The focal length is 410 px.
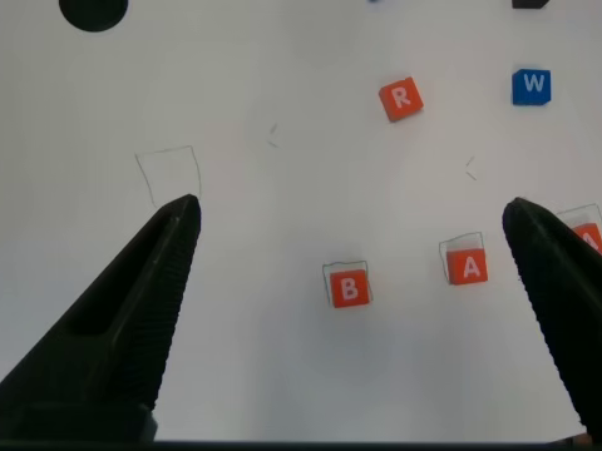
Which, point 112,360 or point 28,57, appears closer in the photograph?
point 112,360

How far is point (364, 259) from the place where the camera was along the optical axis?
36.3 cm

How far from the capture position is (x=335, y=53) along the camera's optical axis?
37.1 centimetres

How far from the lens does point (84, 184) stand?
0.356 m

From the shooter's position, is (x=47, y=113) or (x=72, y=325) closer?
(x=72, y=325)

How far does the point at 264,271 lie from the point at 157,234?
0.256m

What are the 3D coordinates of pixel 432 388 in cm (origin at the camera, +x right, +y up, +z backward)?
(11.9, -14.8, -36.0)

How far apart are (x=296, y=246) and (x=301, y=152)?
85 millimetres

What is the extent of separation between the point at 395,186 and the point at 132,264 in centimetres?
30.4

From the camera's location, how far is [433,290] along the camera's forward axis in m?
0.364

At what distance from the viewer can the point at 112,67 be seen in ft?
1.186

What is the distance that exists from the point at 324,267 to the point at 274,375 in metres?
0.103

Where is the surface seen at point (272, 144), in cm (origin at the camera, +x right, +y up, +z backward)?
(-2.5, 7.2, -36.4)

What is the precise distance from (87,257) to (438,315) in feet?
1.027

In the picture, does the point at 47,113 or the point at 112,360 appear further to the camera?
the point at 47,113

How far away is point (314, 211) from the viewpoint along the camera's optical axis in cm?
36.3

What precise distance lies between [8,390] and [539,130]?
432mm

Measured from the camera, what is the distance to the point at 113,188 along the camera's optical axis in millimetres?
356

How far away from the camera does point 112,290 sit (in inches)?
3.48

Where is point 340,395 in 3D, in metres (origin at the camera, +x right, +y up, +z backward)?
(0.035, -0.150, -0.356)

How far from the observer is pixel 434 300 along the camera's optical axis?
364mm
